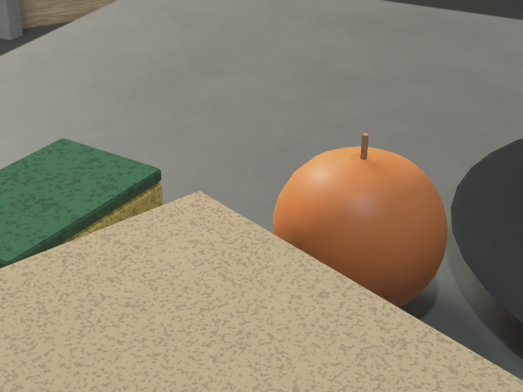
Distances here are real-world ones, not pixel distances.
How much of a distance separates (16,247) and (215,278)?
3.22 inches

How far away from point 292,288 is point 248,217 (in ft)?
0.438

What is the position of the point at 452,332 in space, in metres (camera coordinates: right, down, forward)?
(0.075, 0.054, 0.365)

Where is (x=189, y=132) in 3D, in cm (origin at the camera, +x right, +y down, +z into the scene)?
(-4.0, -3.6, 52.7)

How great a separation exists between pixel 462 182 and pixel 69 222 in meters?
0.184

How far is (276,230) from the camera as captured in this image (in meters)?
0.361

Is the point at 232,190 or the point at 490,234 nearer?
the point at 490,234

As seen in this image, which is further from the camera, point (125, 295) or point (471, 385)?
point (125, 295)

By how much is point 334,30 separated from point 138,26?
14.5 cm

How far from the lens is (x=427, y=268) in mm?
350

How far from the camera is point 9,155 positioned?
0.500m

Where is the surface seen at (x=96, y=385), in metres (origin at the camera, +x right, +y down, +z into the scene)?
(-0.048, 0.055, 0.268)

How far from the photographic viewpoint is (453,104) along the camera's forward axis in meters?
0.563

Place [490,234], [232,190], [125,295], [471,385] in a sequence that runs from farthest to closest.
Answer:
1. [232,190]
2. [490,234]
3. [125,295]
4. [471,385]

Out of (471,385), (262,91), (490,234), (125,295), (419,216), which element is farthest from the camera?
(262,91)

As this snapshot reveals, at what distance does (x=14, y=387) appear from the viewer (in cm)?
26.7

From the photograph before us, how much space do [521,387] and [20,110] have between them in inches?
14.69

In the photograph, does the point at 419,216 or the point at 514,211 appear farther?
the point at 514,211

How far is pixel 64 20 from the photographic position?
2.823 meters

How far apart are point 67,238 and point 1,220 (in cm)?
2.8

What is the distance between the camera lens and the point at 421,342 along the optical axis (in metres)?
0.287

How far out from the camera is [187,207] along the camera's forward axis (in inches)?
14.16

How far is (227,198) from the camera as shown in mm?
460
